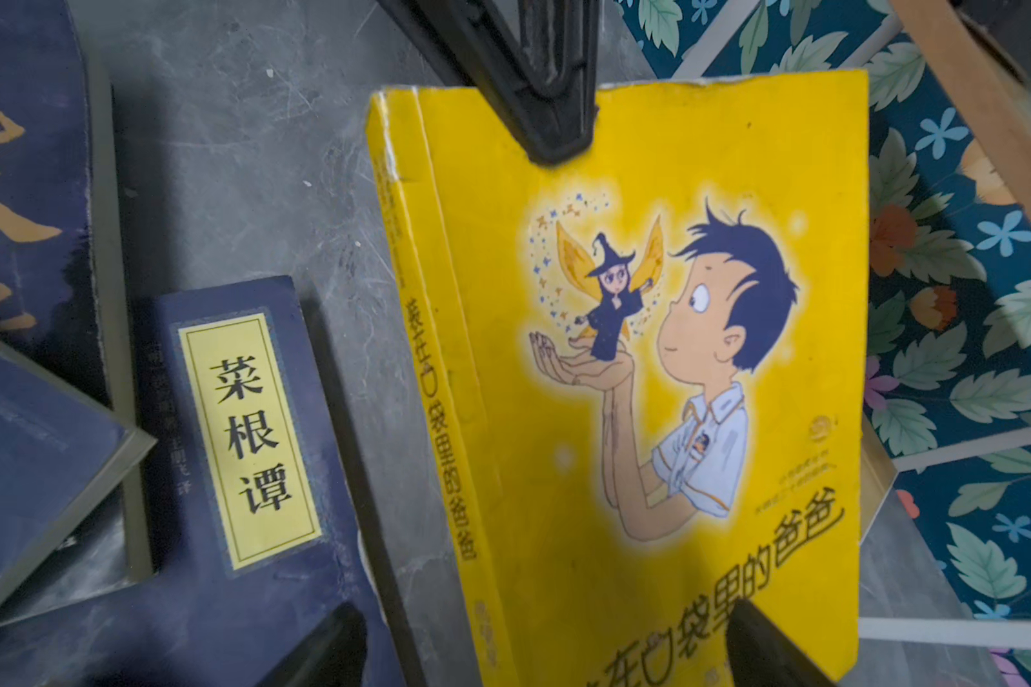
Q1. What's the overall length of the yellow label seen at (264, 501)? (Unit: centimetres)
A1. 9.1

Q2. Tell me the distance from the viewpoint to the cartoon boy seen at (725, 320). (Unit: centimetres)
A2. 13.1

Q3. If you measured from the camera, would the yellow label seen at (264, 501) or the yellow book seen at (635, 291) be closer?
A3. yellow book

